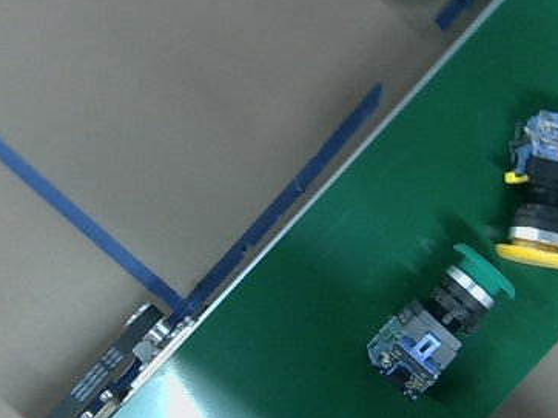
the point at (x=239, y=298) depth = 370 mm.
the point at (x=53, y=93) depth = 438 mm.
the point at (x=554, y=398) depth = 455 mm.
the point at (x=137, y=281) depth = 442 mm.
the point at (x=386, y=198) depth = 374 mm.
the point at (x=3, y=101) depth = 437 mm.
